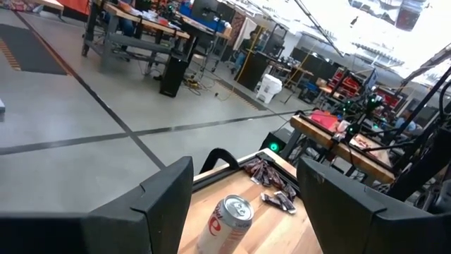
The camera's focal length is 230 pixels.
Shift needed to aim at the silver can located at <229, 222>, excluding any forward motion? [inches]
0.3 inches to the left, then 7.9 inches down

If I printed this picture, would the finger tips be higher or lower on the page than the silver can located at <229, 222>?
Higher

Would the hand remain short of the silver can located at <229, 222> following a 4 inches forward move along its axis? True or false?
True

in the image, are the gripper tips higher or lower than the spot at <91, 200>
Higher

